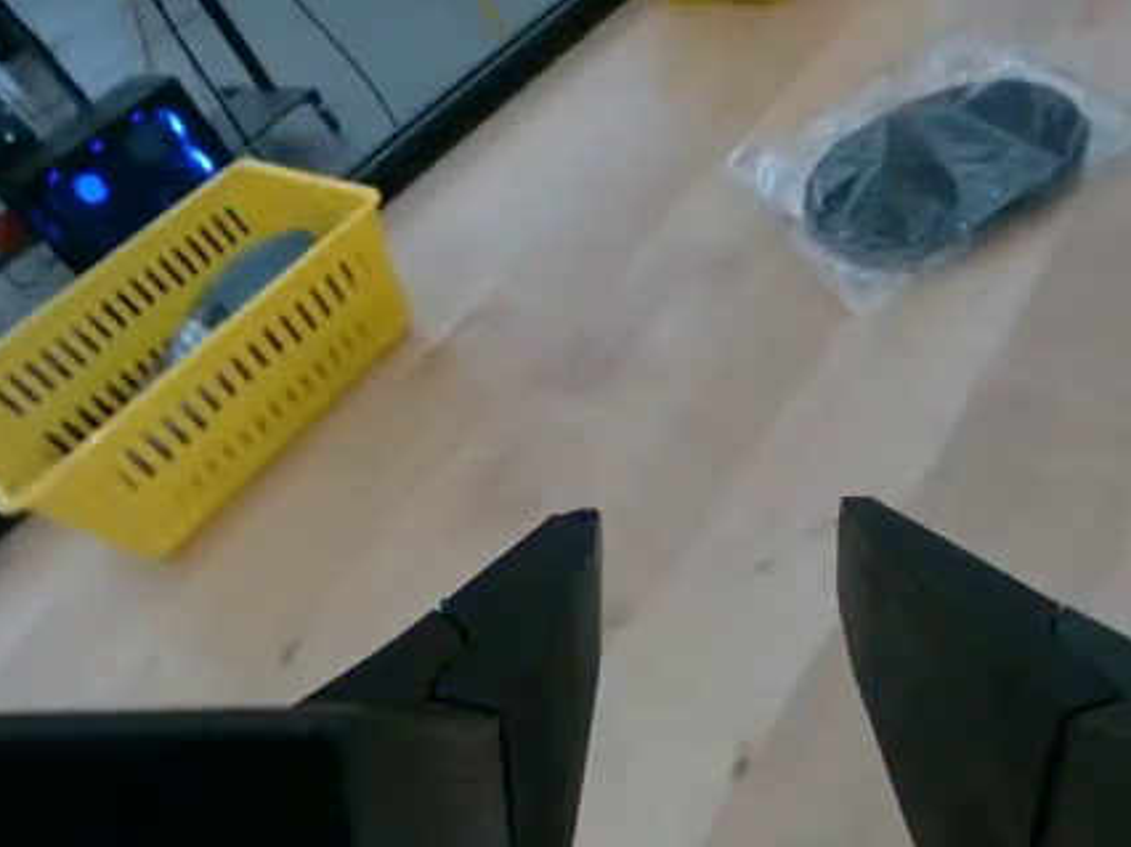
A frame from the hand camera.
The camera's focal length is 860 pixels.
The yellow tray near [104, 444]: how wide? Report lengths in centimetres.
Somewhere near 14.4 cm.
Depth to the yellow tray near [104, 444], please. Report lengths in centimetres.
It's roughly 25.3 cm from the lens.
